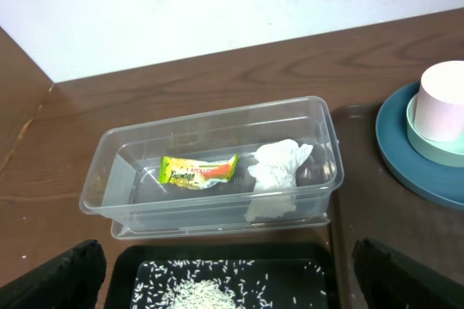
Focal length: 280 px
Moving the rice-strewn black tray at (273, 264) horizontally to reach the yellow-green-orange snack wrapper: right or left? -> left
The cup is where the yellow-green-orange snack wrapper has to end up. Which way does it move, left or right? -> right
Is it at most 0.7m in a straight line from the gripper's fingertips to the white tissue? -> Yes
For the yellow-green-orange snack wrapper to reach the rice-strewn black tray at (273, 264), which vertical direction in the image does it need to move? -> down
Looking at the frame, which way is the cup from the rice-strewn black tray at (273, 264), up or down? -> up
